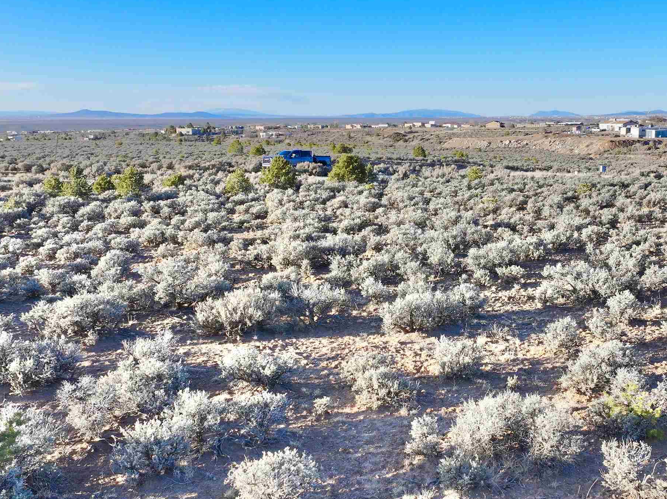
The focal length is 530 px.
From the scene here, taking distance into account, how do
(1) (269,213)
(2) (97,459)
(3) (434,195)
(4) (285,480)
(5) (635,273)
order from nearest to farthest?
(4) (285,480)
(2) (97,459)
(5) (635,273)
(1) (269,213)
(3) (434,195)

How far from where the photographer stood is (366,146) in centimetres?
6293

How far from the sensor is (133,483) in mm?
5260

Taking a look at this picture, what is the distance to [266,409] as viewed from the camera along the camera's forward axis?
6.00 meters

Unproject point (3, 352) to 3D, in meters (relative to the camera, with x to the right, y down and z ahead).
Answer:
(-4.18, 1.35, 7.53)

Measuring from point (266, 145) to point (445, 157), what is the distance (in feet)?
73.9

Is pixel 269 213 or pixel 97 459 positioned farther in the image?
pixel 269 213

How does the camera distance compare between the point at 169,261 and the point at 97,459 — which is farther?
the point at 169,261

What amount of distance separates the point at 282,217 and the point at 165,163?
23496mm

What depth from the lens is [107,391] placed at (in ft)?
21.2

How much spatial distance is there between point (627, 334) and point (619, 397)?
283 cm

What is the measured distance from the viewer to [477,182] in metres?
27.9

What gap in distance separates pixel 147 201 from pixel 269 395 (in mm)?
17915

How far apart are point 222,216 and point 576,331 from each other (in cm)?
1262

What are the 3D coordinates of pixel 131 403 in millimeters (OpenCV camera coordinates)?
(-2199, 1730, 6251)

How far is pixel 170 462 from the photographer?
535 cm

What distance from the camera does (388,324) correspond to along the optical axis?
8482mm

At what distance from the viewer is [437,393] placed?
6.53 meters

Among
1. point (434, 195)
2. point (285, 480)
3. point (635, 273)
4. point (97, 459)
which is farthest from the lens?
point (434, 195)

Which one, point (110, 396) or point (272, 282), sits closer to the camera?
point (110, 396)

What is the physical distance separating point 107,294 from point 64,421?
11.8 feet

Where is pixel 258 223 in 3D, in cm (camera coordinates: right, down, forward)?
(-242, -86, 1846)

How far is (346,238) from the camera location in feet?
44.9
